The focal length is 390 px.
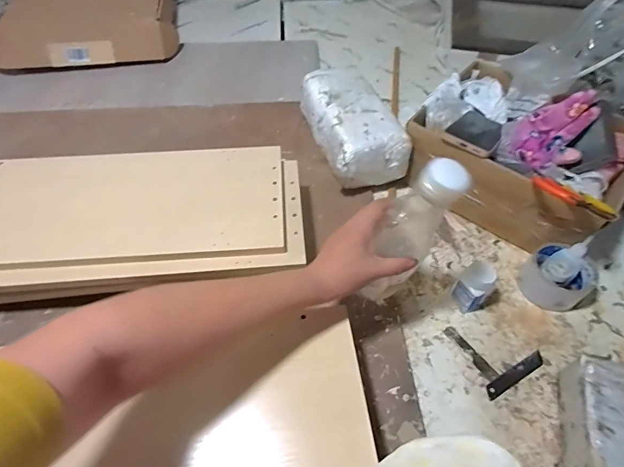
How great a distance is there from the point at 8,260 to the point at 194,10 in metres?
0.95

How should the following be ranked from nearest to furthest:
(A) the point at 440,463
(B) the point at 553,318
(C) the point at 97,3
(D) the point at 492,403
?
(A) the point at 440,463 < (D) the point at 492,403 < (B) the point at 553,318 < (C) the point at 97,3

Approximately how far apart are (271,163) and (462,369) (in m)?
0.40

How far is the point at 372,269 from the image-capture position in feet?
1.36

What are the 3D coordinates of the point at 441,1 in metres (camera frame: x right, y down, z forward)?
(0.367, -0.655, 1.098)

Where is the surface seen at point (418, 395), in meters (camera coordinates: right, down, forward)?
(0.134, 0.204, 0.488)

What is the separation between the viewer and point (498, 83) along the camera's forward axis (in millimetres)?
712

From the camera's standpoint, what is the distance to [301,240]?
0.53 m

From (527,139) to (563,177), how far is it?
8.6cm

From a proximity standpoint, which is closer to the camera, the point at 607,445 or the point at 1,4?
the point at 607,445

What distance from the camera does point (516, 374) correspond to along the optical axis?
0.50m

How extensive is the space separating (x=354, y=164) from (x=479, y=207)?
0.22 m

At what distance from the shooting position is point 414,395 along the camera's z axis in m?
0.47

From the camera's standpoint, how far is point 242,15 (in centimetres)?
113.2

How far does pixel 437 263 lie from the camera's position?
24.08 inches

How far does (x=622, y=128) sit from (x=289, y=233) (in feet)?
1.89

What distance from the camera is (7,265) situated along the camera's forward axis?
498 mm

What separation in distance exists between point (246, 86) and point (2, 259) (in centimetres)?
56.8

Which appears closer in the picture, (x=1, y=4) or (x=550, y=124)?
(x=550, y=124)

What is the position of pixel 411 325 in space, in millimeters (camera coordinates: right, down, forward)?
(140, 130, 545)

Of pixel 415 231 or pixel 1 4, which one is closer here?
pixel 415 231

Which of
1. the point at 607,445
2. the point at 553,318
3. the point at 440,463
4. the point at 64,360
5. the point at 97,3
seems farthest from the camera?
the point at 97,3

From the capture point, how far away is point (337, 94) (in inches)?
26.90
